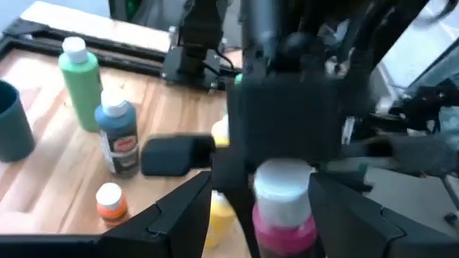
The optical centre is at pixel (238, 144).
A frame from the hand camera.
Describe the pink-banded paint bottle's position with the gripper's fingertips as the reference point: three values x, y, z in metres, camera axes x right, y down, z forward.

0.013, 0.022, 0.011

